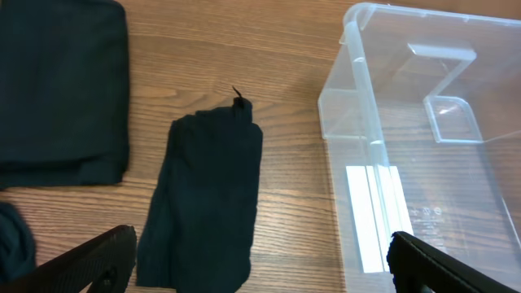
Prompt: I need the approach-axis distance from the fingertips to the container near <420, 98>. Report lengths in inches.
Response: Around 12.0 inches forward.

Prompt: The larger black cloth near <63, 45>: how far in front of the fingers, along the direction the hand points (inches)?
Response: About 9.5 inches along the axis.

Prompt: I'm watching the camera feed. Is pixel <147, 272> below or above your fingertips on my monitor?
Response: Pixel <147, 272> appears below the fingertips in the photo.

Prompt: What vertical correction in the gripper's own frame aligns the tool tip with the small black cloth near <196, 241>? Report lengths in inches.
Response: It's 4.5 inches down in the gripper's frame.

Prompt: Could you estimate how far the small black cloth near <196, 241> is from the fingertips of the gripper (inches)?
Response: That's about 6.7 inches.

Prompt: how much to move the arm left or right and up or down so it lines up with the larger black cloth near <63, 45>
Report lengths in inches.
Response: 8.7 inches to the left and 1.8 inches up.

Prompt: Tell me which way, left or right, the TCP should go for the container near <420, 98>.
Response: Easy: right.

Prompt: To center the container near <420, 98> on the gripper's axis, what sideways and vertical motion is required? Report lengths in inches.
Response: Go 9.1 inches to the right and 1.3 inches down.

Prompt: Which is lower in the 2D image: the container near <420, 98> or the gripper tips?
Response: In the 2D image, the gripper tips appear lower than the container near <420, 98>.

